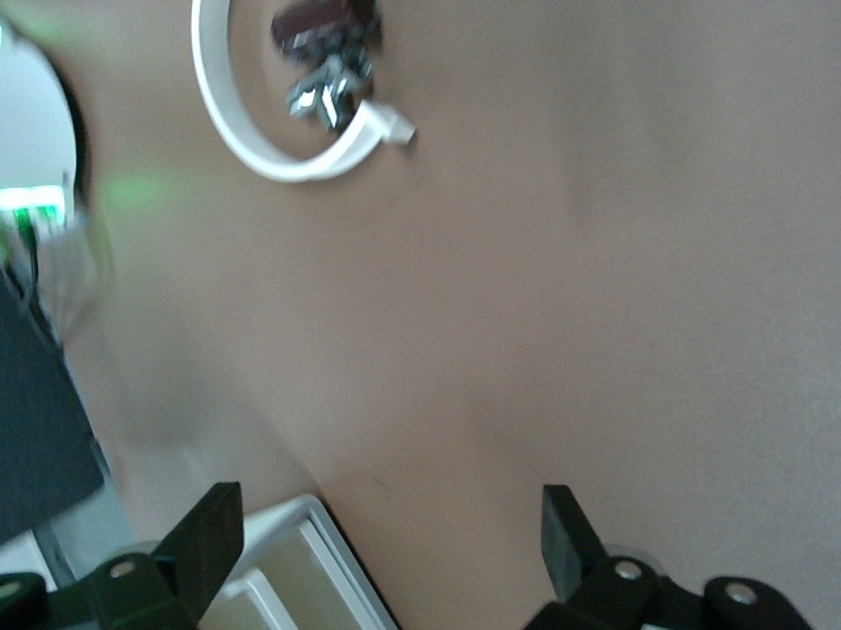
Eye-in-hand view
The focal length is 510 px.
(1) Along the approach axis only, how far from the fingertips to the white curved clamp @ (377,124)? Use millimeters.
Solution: Looks like 134 millimeters.
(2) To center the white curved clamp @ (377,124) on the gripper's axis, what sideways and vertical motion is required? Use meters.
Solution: Move the gripper 0.016 meters left and 0.161 meters up.
